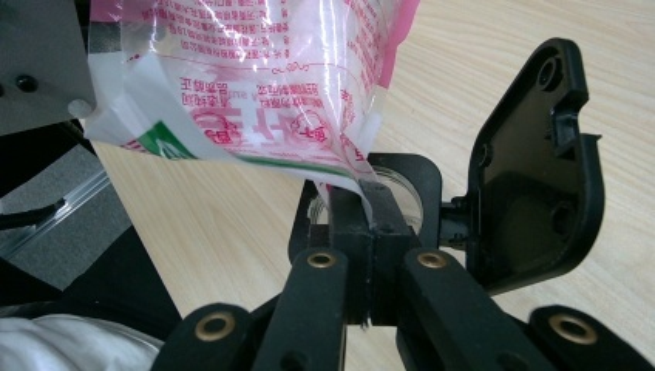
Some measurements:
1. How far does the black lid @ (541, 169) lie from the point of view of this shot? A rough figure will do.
10 centimetres.
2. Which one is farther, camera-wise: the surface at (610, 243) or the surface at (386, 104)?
The surface at (386, 104).
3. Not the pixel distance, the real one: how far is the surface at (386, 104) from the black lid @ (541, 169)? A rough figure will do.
22 centimetres.
